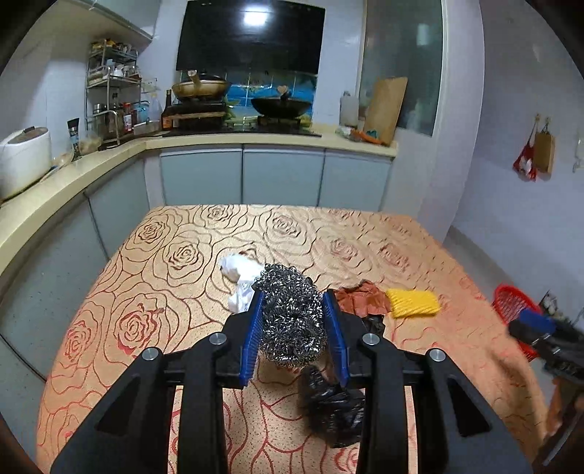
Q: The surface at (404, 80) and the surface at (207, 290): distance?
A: 1237 millimetres
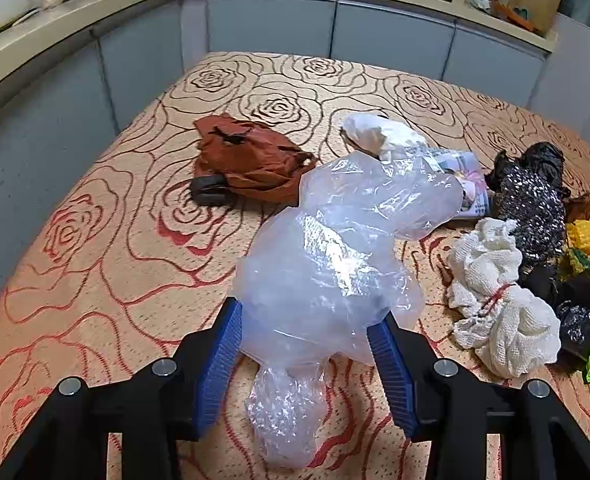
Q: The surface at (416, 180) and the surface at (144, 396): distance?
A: 127 millimetres
